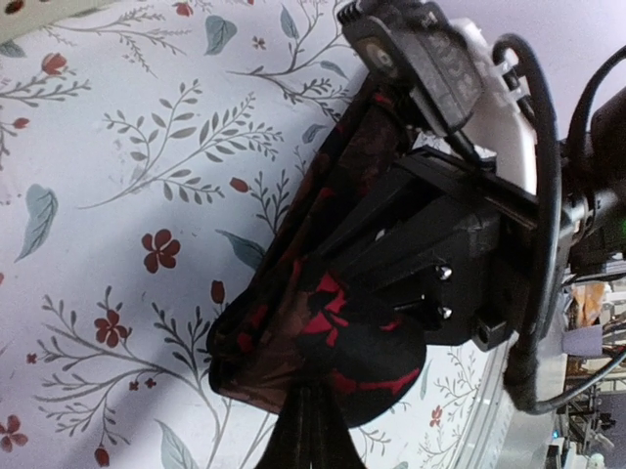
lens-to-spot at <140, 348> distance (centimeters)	10.7
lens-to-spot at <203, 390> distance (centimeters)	11.9
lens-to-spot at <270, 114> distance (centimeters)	16.9
